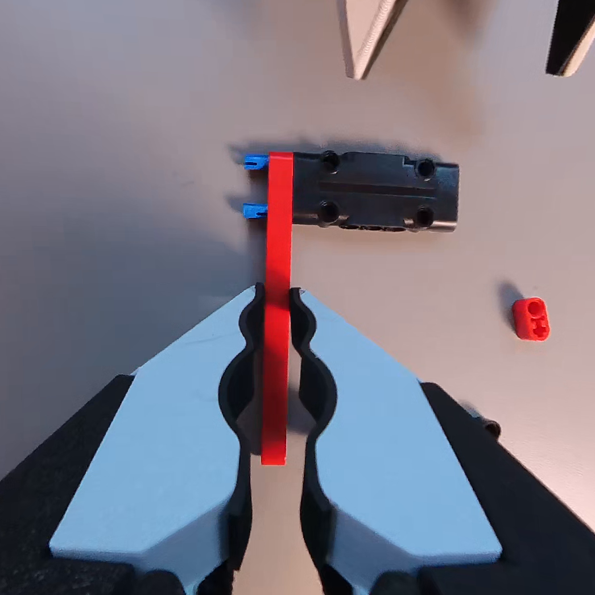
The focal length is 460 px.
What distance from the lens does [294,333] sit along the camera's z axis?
129mm

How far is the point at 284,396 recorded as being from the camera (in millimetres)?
145

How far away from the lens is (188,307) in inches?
5.98

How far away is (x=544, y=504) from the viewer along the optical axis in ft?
0.227

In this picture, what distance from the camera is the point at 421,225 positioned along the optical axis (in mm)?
158

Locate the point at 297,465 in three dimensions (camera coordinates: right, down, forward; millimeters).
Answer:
(0, 59, 153)

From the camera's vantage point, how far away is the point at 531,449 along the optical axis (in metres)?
0.166

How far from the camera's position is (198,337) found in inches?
4.21

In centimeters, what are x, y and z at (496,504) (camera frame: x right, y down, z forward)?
(3.0, 3.2, 6.9)

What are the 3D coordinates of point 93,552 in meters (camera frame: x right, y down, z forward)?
(-0.029, 0.036, 0.060)

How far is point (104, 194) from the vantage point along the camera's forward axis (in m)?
0.151

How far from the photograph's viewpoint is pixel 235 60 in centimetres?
16.0
